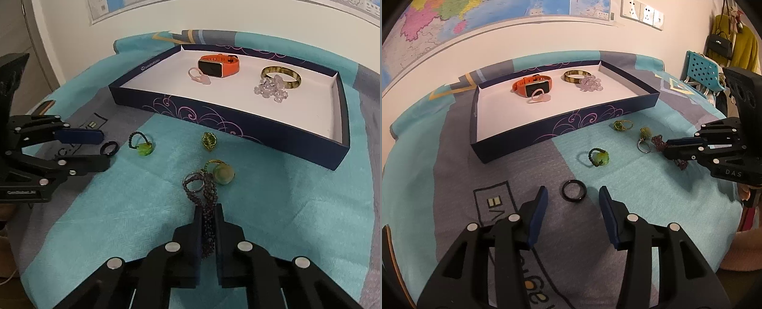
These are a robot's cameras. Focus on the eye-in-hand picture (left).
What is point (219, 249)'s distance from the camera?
7.6 centimetres

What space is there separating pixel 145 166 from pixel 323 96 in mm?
248

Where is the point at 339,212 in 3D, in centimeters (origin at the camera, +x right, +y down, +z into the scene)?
(11.5, 4.4, 10.4)

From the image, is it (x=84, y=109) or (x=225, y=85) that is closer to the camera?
(x=225, y=85)

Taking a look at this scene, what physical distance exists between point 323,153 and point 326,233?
0.216ft

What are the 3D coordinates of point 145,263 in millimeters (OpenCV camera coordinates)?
(-19, 43, 64)

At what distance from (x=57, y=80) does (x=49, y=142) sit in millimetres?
1283

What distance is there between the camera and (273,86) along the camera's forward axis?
20.0 centimetres

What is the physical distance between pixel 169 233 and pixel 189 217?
19 millimetres

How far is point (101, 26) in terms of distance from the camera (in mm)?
535

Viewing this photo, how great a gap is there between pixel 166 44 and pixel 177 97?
0.35 metres

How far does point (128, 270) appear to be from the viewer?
0.214ft

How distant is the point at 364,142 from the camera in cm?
14.2

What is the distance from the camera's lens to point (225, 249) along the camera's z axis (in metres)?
0.08

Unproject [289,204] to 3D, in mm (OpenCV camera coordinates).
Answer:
(73, 37, 119)

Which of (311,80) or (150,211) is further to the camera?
(311,80)

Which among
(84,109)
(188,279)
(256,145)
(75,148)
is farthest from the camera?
(84,109)

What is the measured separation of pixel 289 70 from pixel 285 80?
25mm

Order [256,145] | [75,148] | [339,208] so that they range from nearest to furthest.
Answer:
1. [339,208]
2. [256,145]
3. [75,148]

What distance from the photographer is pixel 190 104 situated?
177 mm

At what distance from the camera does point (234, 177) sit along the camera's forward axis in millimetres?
144

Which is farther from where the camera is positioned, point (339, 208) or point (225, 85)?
point (225, 85)

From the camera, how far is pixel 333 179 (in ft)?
0.41
